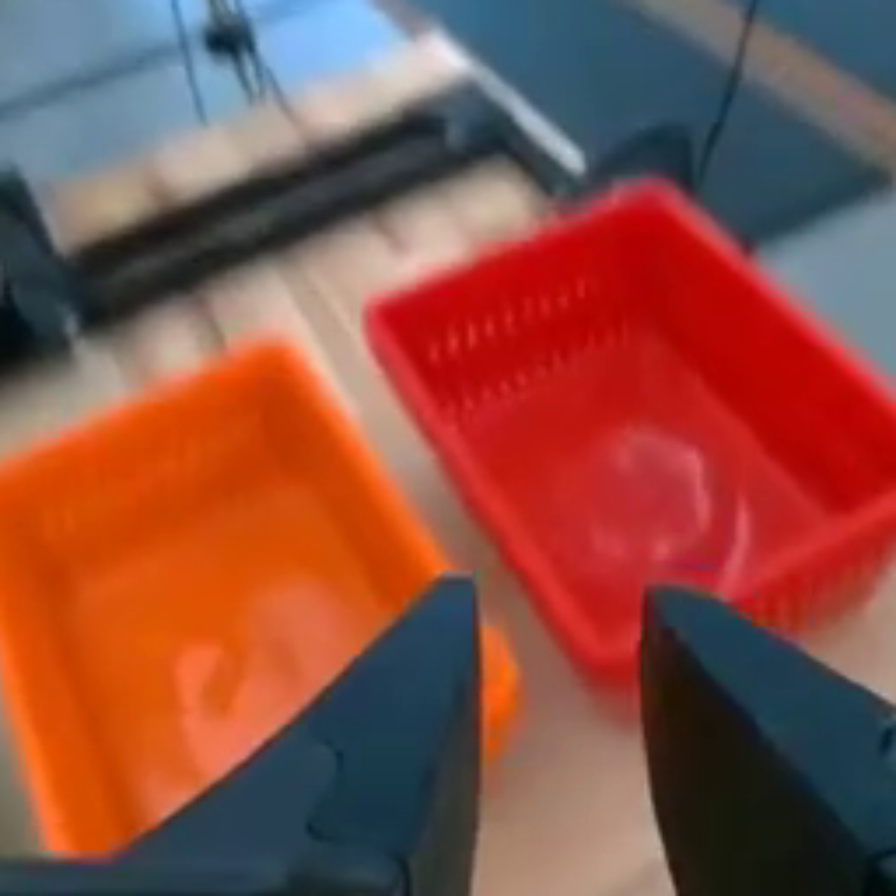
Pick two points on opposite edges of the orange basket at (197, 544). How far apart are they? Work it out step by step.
Physical span: about 11.7 cm
Edges: (3, 690), (363, 441)
Span in the image = sqrt((363 - 3)^2 + (690 - 441)^2) = 438 px
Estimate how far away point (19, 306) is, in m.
0.673
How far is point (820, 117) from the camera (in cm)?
222.2
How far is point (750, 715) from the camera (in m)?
0.077
